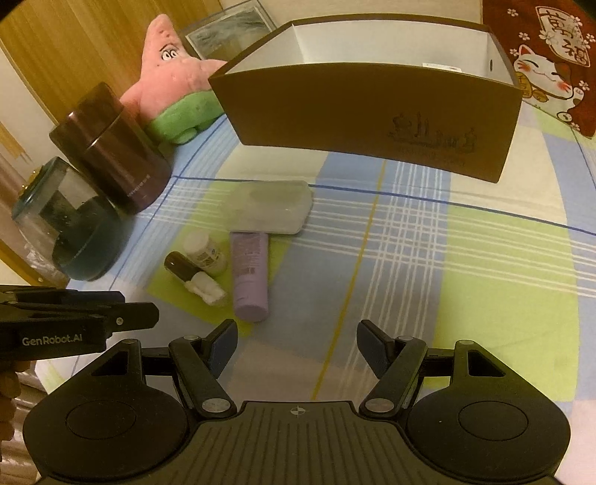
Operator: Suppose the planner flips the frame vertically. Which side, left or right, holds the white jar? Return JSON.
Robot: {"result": "left"}
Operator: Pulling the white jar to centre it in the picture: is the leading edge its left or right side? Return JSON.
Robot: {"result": "right"}
